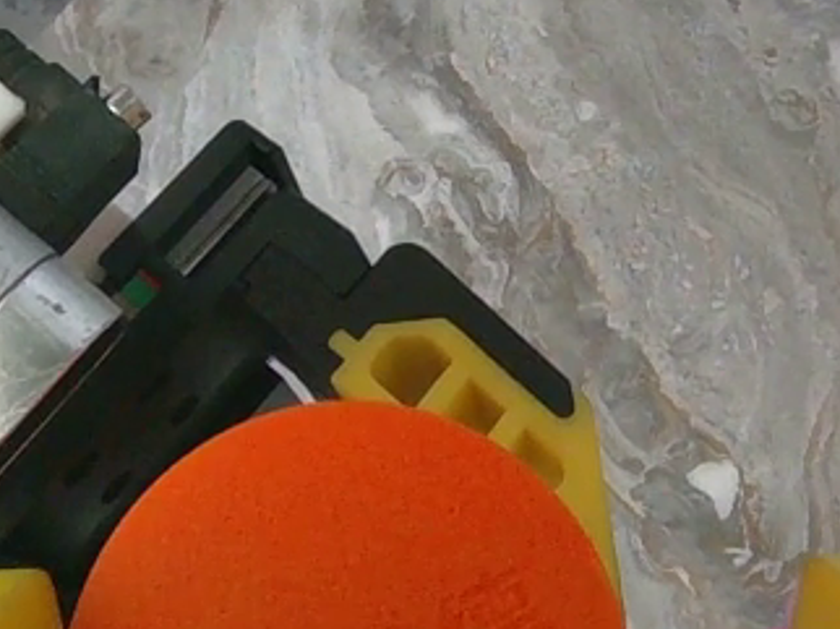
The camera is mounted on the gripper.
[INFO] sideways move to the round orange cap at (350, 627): 7 millimetres left
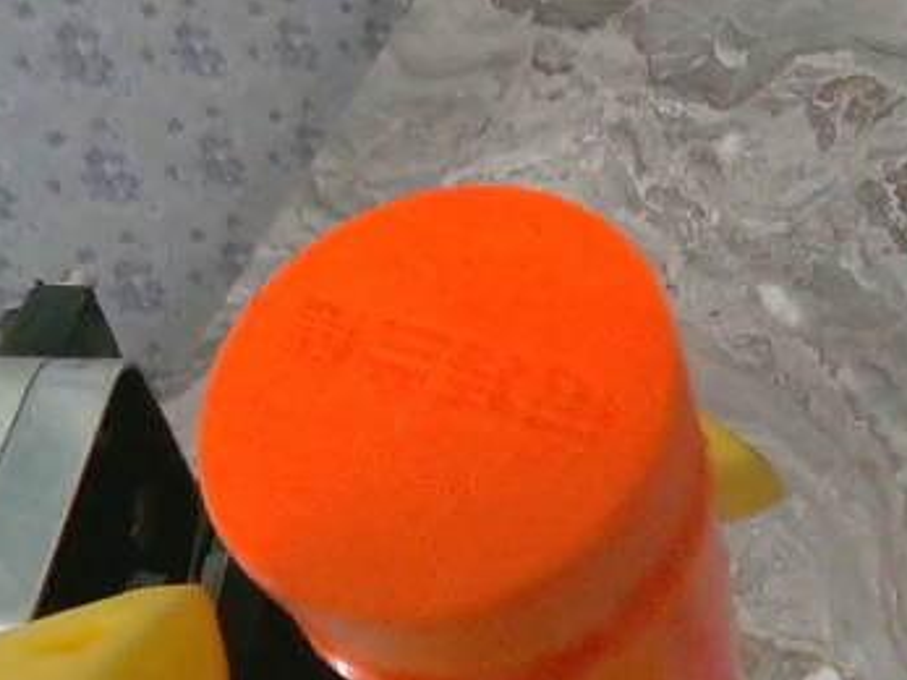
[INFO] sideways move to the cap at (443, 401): 17 millimetres left
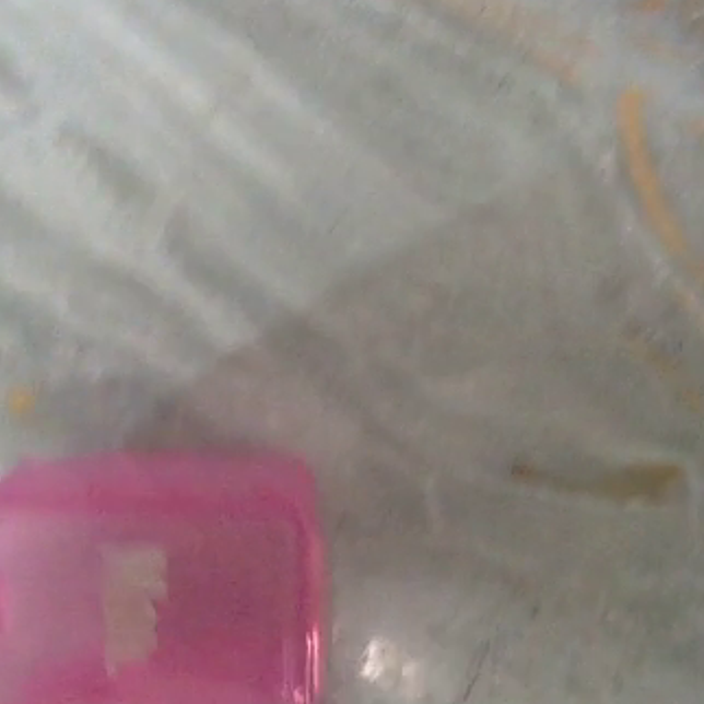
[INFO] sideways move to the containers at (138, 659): 27 millimetres left
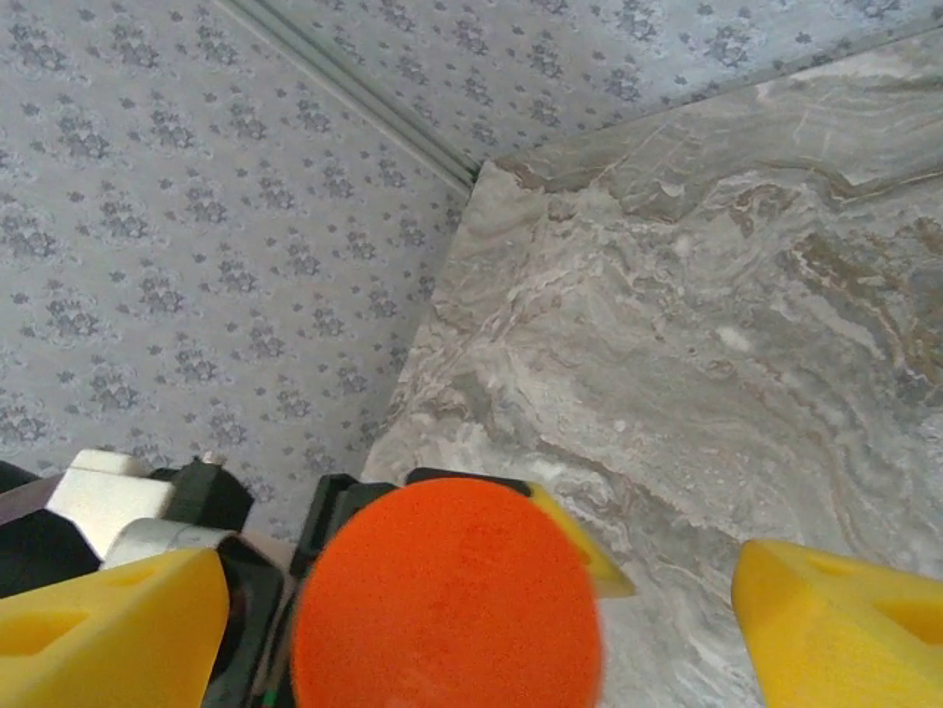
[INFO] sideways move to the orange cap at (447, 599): 5 millimetres left
